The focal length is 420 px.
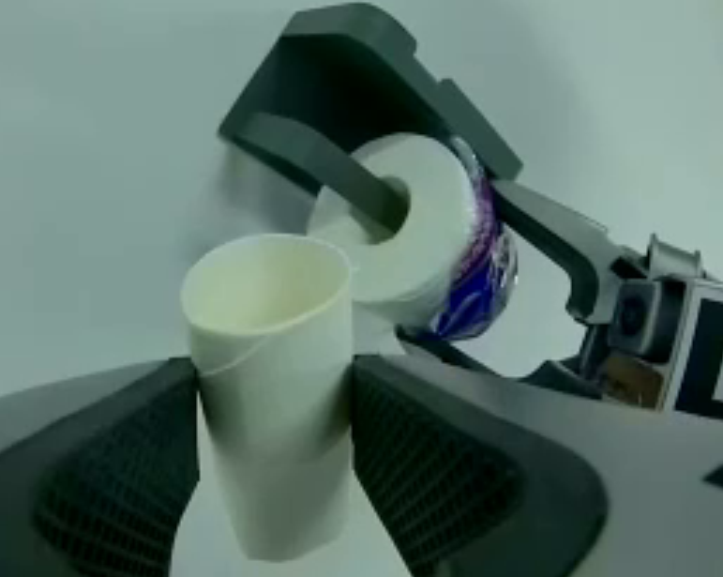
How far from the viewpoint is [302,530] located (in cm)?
12.2

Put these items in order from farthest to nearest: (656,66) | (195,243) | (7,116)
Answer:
1. (656,66)
2. (195,243)
3. (7,116)

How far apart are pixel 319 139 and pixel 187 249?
0.13 metres

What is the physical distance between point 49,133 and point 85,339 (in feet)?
0.49

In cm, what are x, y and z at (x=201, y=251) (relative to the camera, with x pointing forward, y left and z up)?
(28.3, 11.0, 2.2)

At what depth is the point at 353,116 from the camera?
0.29 metres

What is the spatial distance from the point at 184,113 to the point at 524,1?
335 mm

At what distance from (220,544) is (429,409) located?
51.1cm

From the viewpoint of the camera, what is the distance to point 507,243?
0.797 feet

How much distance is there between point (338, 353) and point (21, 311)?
10.07 inches

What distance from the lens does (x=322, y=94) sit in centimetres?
27.1

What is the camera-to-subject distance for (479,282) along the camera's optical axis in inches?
9.23

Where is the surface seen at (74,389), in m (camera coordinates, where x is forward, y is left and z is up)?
(0.069, 0.050, -0.022)

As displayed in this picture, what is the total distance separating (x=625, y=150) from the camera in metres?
0.56

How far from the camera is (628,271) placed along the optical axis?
223 mm

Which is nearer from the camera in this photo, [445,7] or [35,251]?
[35,251]

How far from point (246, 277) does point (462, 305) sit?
0.16 metres

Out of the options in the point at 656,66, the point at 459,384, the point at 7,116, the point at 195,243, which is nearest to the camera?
the point at 459,384

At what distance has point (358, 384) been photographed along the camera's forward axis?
100 millimetres

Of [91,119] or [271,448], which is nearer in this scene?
[271,448]

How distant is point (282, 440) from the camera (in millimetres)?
98

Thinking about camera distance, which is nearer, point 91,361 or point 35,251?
point 35,251

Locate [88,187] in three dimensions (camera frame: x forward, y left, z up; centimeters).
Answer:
(22.0, 16.5, 5.4)
